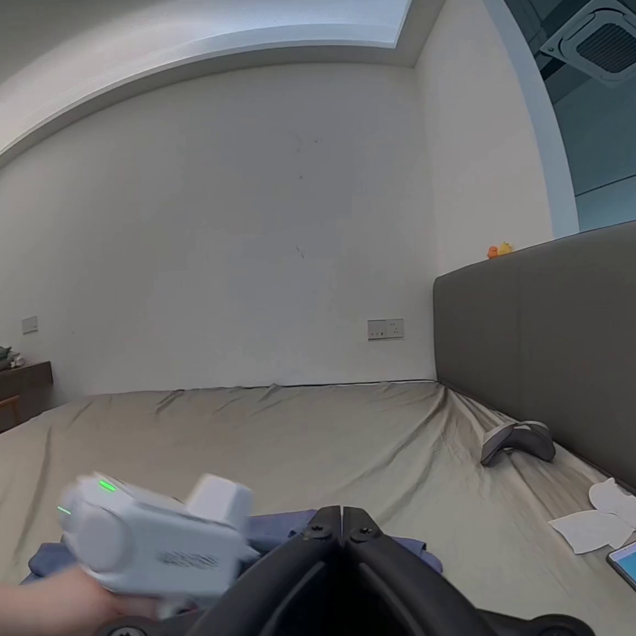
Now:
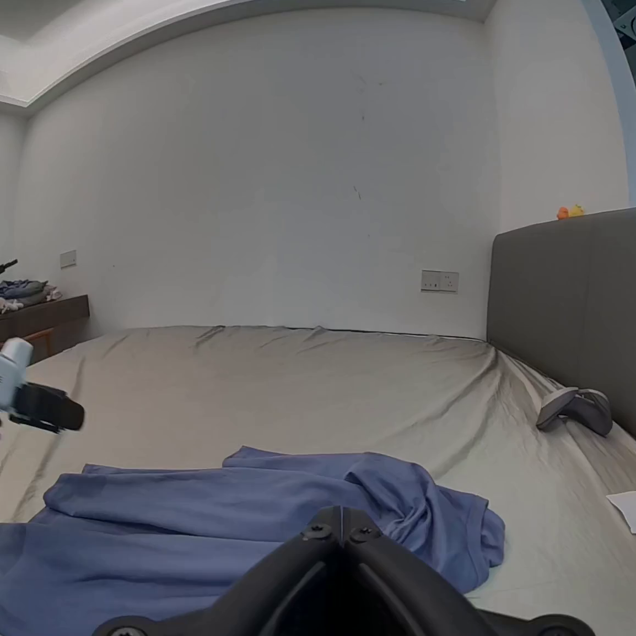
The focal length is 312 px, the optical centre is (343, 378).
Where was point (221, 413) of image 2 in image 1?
[182, 481]
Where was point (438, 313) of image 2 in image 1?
[387, 360]
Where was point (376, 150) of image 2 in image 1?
[316, 207]
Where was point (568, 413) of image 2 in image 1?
[512, 445]
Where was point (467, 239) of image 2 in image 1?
[409, 285]
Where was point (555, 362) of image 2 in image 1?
[500, 395]
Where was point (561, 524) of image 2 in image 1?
[501, 555]
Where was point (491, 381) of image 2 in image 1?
[438, 422]
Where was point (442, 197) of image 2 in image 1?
[382, 247]
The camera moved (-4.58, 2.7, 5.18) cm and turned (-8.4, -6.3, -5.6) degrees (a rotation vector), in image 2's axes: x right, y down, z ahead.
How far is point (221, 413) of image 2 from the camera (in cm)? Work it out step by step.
Match in image 1: (182, 481)
Lens distortion: too large to triangulate
Depth ≈ 61.1 cm
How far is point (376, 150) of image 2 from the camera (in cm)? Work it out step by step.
Match in image 1: (316, 207)
Lens distortion: too large to triangulate
Depth ≈ 117.5 cm
